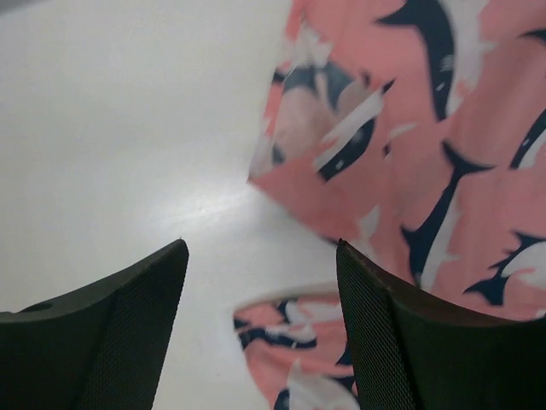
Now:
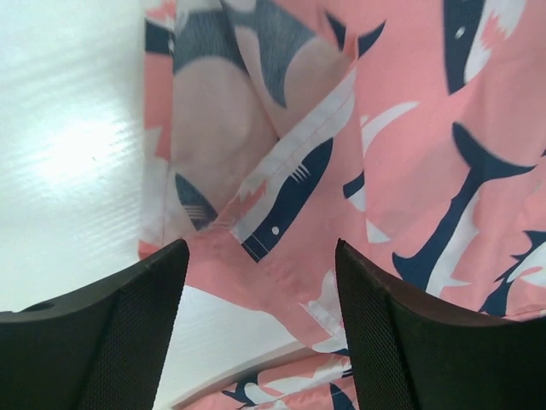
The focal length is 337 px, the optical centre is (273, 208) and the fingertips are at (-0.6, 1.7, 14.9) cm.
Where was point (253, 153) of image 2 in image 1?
[318, 134]
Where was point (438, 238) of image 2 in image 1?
[434, 218]
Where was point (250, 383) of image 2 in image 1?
[291, 300]
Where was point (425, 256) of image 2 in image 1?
[425, 232]
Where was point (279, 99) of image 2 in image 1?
[334, 110]
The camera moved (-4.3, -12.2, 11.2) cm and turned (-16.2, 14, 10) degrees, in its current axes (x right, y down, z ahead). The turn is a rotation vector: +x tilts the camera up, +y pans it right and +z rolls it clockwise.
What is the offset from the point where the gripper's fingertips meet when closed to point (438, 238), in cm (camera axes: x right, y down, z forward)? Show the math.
Match in image 1: (434, 218)
Lens distortion: small
With the camera's turn undone = (434, 218) rotated by (16.2, -14, -10) degrees = (337, 104)
Shift in y = 104 − 238 = -134 px
Pixels from centre = 104 − 208 = -104 px
Depth = (focal length × move down − pixels from centre × move ahead) ÷ shift = (337 × (-12.2) − (-104) × 11.2) ÷ (-134) = (-4111.4 − (-1164.8)) ÷ (-134) = -2946.6 ÷ (-134) = 22.0 cm
Right of the camera = (x − centre x) × depth ÷ focal length = (438 − 273) × 22.0 ÷ 337 = 10.8 cm
Down from the camera = (y − centre y) × depth ÷ focal length = (238 − 208) × 22.0 ÷ 337 = 2.0 cm
From the fingertips = (right, down, depth) − fingertips = (10.8, 2.0, 22.0) − (-0.6, 1.7, 14.9) = (11.4, 0.3, 7.1) cm
Would the fingertips close on that exact spot? no
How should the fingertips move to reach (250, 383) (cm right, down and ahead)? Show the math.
Match in image 1: (291, 300)
Lens distortion: small
With the camera's turn undone = (291, 300) rotated by (16.2, -14, -10) degrees = (216, 206)
Shift in y = 206 − 383 = -177 px
Pixels from centre = 206 − 208 = -2 px
Depth = (focal length × move down − pixels from centre × move ahead) ÷ shift = (337 × (-12.2) − (-2) × 11.2) ÷ (-177) = (-4111.4 − (-22.4)) ÷ (-177) = -4089 ÷ (-177) = 23.1 cm
Right of the camera = (x − centre x) × depth ÷ focal length = (250 − 273) × 23.1 ÷ 337 = -1.6 cm
Down from the camera = (y − centre y) × depth ÷ focal length = (383 − 208) × 23.1 ÷ 337 = 12.0 cm
From the fingertips = (right, down, depth) − fingertips = (-1.6, 12.0, 23.1) − (-0.6, 1.7, 14.9) = (-1.0, 10.3, 8.2) cm
Would the fingertips close on that exact spot? no
